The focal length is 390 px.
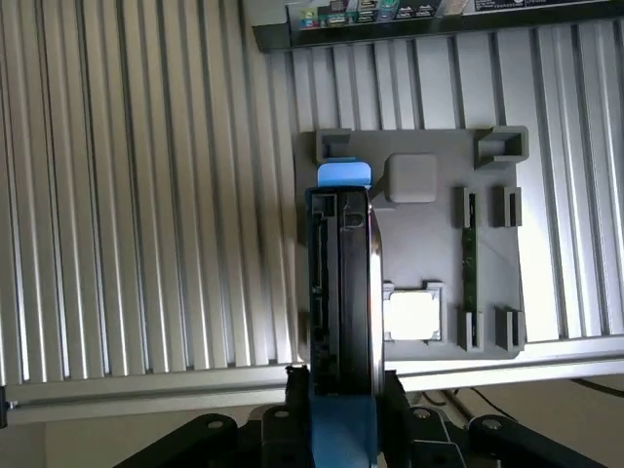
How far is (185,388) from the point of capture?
367 mm

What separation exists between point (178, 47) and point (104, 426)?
393 mm

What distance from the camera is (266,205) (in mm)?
364

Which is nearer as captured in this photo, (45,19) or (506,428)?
(506,428)

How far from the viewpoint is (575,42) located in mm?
363

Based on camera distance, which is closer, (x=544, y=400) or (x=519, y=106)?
(x=519, y=106)

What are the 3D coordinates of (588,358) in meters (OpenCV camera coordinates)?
(0.266, 0.115, 0.364)

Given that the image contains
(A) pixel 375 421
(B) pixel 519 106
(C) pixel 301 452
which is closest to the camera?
(C) pixel 301 452

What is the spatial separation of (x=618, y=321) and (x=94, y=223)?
1.678ft

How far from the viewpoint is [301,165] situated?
361 millimetres

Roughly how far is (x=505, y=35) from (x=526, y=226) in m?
0.182

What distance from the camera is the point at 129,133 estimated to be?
370 millimetres

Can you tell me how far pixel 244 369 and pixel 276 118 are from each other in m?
0.241

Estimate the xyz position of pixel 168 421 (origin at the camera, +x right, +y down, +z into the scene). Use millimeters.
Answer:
(-146, 187, 387)

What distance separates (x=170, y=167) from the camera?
367 mm

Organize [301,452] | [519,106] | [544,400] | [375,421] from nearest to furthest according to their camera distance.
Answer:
[301,452] → [375,421] → [519,106] → [544,400]

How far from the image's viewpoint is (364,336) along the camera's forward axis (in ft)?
0.379

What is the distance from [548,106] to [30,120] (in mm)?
498

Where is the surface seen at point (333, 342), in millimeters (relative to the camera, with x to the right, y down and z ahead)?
(7, 32, 117)

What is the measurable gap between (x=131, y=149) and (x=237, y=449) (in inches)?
13.64

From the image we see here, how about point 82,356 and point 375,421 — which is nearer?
point 375,421

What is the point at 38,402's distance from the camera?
1.215 feet

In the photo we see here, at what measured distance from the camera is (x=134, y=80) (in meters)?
0.368
